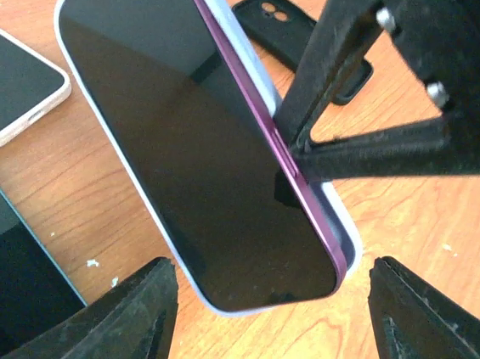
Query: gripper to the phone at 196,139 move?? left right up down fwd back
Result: Left by 2.8 cm, up by 2.6 cm and forward by 4.2 cm
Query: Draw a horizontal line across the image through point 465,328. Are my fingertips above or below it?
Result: Above
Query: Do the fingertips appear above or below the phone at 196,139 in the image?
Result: Below
